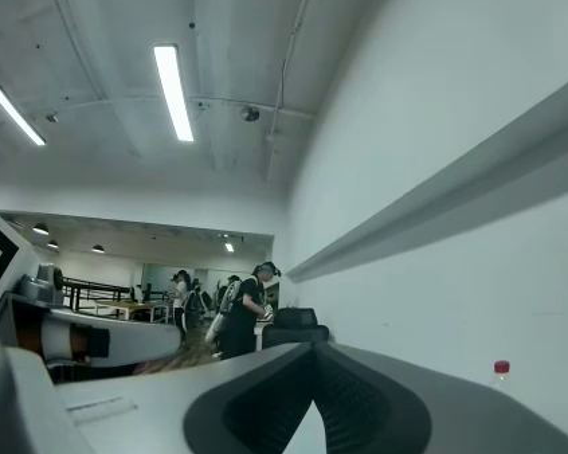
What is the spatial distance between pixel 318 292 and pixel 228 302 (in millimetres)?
1012

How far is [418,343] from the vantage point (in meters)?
0.635

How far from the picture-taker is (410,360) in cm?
64.9

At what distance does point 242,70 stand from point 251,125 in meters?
0.808

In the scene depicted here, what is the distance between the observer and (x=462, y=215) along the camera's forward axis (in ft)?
1.766

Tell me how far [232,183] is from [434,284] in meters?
3.538

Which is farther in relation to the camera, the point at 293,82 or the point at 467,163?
the point at 293,82

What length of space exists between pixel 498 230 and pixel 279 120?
2.459 metres

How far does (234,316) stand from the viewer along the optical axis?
2.100 metres

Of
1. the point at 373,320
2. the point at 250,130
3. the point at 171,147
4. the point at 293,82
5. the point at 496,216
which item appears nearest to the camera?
the point at 496,216

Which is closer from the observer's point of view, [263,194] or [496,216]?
[496,216]

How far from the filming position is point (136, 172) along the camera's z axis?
352.5 centimetres

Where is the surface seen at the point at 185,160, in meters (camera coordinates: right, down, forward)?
(-1.856, -1.261, 3.697)

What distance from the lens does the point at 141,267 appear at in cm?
472.4

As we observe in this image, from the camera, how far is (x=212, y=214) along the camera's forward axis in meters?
3.444

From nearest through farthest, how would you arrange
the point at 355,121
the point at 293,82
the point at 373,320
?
the point at 373,320 < the point at 355,121 < the point at 293,82

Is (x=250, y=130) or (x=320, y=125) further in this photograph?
(x=250, y=130)

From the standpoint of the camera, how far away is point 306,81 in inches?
72.55

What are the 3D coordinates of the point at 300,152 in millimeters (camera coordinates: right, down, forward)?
(217, -1094, 2913)

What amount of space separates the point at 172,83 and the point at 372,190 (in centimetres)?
203.2

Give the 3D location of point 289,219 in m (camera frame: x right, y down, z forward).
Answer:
(0.082, -0.119, 3.215)

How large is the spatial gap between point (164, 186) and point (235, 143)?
1.591 meters

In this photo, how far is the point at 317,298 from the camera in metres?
1.962
